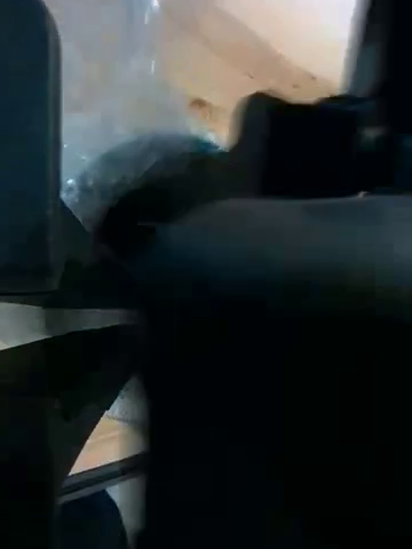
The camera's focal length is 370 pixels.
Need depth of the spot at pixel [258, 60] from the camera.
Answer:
25.4 cm.
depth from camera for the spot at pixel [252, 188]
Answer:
11.3 cm.
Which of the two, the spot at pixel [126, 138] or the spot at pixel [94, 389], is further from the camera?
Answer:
The spot at pixel [126, 138].
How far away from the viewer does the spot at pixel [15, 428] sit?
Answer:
4.6 cm.
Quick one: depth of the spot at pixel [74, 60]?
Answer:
18.7 cm.
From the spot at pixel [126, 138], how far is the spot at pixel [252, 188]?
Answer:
12.7 cm.
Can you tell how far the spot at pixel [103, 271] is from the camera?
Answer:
7.2 cm.
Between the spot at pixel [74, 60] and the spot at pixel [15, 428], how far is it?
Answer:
19.4 cm.
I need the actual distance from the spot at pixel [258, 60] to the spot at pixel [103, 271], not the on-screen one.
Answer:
23.9 cm.
